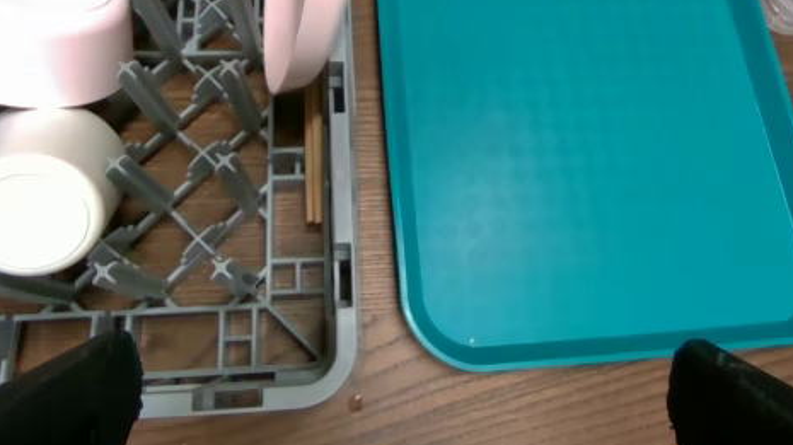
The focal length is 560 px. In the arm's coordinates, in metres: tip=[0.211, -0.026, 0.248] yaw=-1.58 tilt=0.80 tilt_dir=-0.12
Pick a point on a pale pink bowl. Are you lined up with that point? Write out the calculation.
Pale pink bowl: at (5, 24)
Spot straight below the gripper: (357, 360)
Gap right in the image ≈ -0.176 m
Gap up in the image ≈ 0.149 m
Image right, in the arm's axes = (cos(yaw), sin(yaw)) = (cos(-1.58), sin(-1.58)) = (-0.009, -1.000)
Image up, in the arm's axes = (-sin(yaw), cos(yaw)) = (1.000, -0.009)
Move = gap right · image right + gap up · image up = -0.176 · (-0.009, -1.000) + 0.149 · (1.000, -0.009) = (0.151, 0.175) m
Target = tip + move = (0.211, -0.026) + (0.151, 0.175) = (0.362, 0.149) m
Distance to move = √(0.151² + 0.175²) = 0.231 m
Lined up (within 0.02 m)? 0.231 ≥ 0.02, so no
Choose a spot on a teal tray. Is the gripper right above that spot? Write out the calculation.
Teal tray: at (613, 229)
Spot straight below the gripper: (357, 360)
Gap right in the image ≈ 0.171 m
Gap up in the image ≈ 0.085 m
Image right, in the arm's axes = (cos(yaw), sin(yaw)) = (cos(-1.58), sin(-1.58)) = (-0.009, -1.000)
Image up, in the arm's axes = (-sin(yaw), cos(yaw)) = (1.000, -0.009)
Move = gap right · image right + gap up · image up = 0.171 · (-0.009, -1.000) + 0.085 · (1.000, -0.009) = (0.083, -0.172) m
Target = tip + move = (0.211, -0.026) + (0.083, -0.172) = (0.294, -0.198) m
Distance to move = √(0.083² + (-0.172)²) = 0.191 m
Lined up (within 0.02 m)? 0.191 ≥ 0.02, so no
